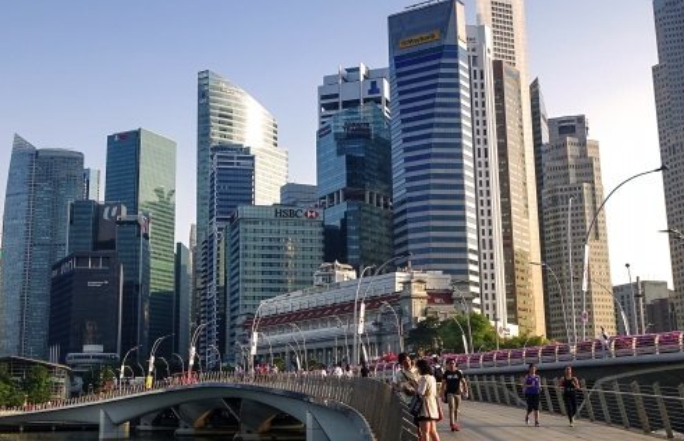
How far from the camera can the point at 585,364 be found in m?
51.5

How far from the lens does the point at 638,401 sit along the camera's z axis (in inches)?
1066

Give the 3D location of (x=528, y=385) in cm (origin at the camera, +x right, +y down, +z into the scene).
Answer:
(595, 528, 3004)

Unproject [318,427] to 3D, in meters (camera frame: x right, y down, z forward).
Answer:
(-1.36, 11.46, 51.40)

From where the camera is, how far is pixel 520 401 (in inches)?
1744

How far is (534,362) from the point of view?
189 feet

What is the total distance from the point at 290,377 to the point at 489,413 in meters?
28.0

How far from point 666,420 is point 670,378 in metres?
25.5

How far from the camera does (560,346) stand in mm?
60472

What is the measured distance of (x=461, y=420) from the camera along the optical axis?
3397 cm

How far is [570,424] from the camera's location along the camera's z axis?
1199 inches

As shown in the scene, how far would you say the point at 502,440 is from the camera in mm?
25482

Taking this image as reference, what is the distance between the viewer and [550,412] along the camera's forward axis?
1519 inches

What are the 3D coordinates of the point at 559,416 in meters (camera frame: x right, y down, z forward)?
(8.33, 7.52, 36.21)
